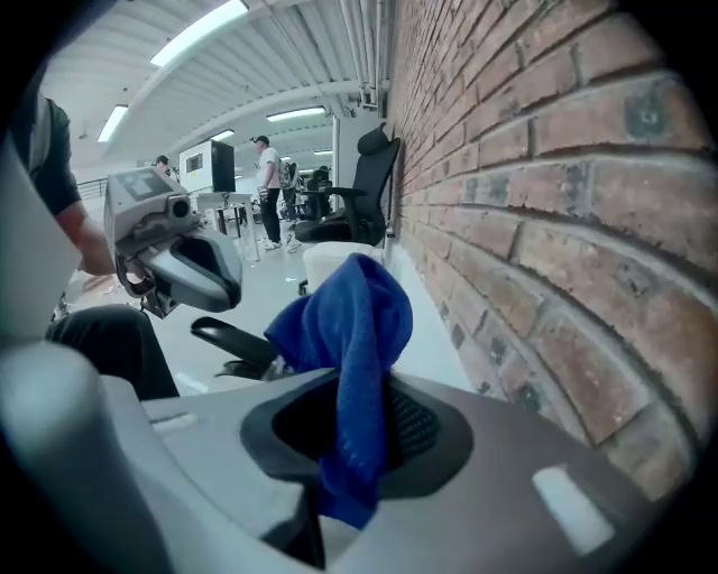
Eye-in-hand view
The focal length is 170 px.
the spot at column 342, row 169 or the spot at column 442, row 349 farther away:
the spot at column 342, row 169
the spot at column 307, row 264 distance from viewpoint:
0.651 m
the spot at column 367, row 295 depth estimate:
0.104 m
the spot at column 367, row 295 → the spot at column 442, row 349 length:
0.297 m
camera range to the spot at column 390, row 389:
0.076 m
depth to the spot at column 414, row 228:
0.669 m
